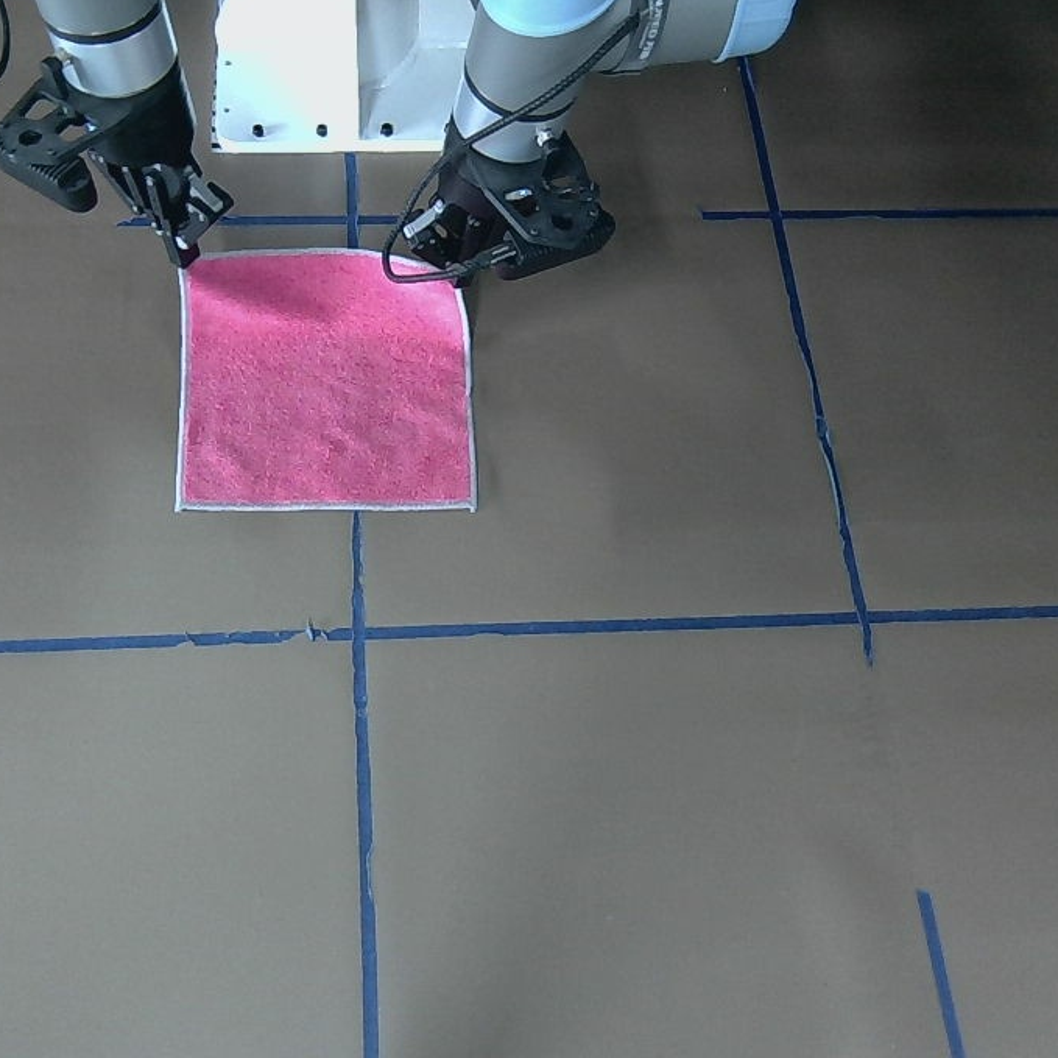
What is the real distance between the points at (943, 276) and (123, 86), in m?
0.75
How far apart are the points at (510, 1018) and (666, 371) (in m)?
0.53
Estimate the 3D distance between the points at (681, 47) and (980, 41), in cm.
67.3
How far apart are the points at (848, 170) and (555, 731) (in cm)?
63.2
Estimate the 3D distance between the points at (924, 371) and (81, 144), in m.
0.73
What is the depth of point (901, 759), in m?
0.81
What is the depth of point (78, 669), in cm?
81.4
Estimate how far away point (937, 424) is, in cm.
92.9
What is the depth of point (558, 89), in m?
0.65
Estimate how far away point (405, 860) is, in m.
0.77
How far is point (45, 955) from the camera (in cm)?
73.2
